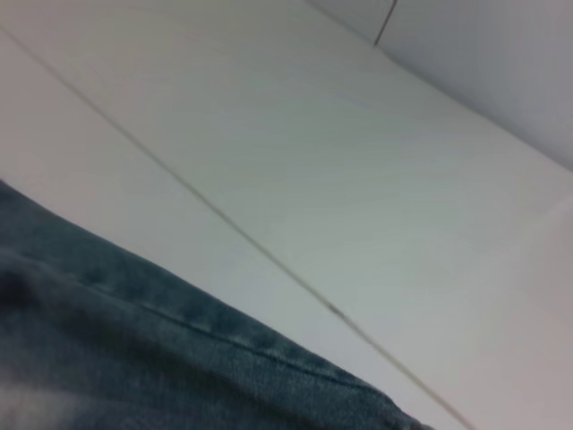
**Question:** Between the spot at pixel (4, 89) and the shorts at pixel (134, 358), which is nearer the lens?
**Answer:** The shorts at pixel (134, 358).

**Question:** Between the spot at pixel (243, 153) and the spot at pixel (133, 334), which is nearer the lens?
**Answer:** The spot at pixel (133, 334).

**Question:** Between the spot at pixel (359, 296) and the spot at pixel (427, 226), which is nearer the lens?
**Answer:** The spot at pixel (359, 296).

